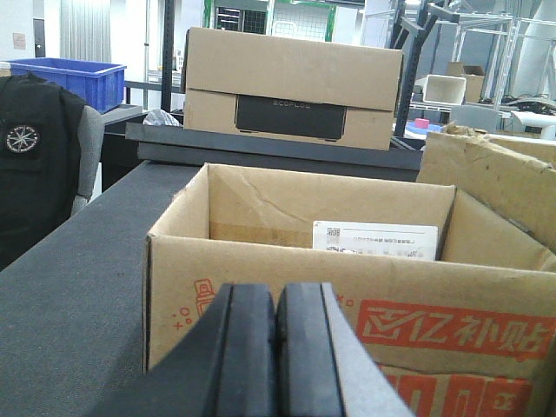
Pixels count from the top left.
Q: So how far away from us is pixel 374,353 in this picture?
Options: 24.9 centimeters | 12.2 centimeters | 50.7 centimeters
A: 24.9 centimeters
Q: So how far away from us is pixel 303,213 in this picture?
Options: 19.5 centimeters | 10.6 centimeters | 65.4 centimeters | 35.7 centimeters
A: 35.7 centimeters
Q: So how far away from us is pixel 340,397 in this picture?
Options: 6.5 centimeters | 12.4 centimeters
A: 6.5 centimeters
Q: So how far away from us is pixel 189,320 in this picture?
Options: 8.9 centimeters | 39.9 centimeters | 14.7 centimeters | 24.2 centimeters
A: 24.2 centimeters
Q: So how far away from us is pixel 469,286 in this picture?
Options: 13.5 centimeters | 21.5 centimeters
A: 21.5 centimeters
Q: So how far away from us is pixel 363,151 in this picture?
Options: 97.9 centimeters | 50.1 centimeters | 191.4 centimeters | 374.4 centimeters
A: 97.9 centimeters
